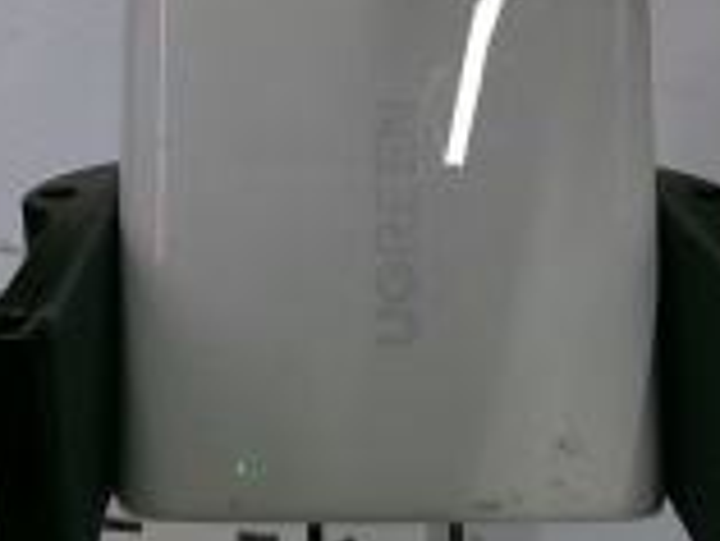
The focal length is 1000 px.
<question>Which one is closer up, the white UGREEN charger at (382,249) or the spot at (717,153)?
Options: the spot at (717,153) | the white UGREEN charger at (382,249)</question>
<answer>the white UGREEN charger at (382,249)</answer>
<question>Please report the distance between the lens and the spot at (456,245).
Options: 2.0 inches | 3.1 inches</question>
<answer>3.1 inches</answer>
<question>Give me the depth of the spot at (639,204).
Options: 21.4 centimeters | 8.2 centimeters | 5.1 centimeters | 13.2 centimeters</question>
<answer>8.2 centimeters</answer>
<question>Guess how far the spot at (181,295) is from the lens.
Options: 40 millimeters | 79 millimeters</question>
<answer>79 millimeters</answer>
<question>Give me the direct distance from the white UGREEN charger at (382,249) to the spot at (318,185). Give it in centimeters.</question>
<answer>0.7 centimeters</answer>
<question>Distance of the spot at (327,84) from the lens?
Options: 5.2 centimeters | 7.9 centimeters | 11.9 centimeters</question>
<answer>7.9 centimeters</answer>
